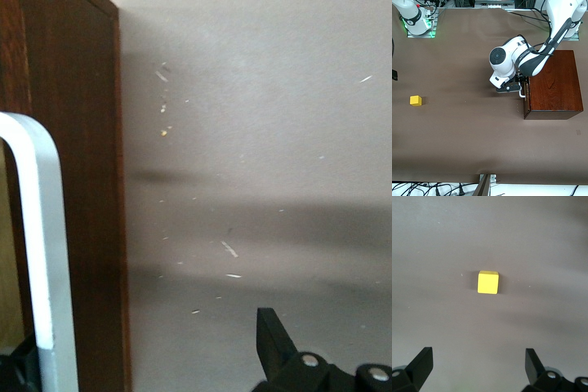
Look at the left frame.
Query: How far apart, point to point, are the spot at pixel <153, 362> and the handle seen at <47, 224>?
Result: 22.3 centimeters.
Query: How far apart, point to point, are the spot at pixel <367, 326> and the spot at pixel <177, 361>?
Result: 15.8 centimeters.
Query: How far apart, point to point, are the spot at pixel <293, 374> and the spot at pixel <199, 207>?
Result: 16.0 centimeters.
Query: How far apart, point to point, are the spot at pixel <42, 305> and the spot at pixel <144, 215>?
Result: 14.8 centimeters.
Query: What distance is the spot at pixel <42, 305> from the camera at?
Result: 11.7 centimeters.
